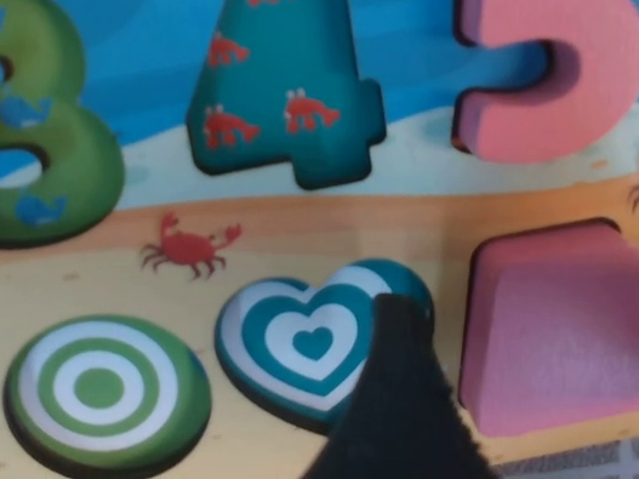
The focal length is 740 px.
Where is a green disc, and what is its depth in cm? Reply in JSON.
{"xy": [107, 394], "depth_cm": 13.0}
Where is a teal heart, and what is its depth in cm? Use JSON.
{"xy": [312, 345], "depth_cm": 13.0}
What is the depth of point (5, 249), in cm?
11.6
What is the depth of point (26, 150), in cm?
11.1
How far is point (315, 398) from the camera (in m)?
0.13
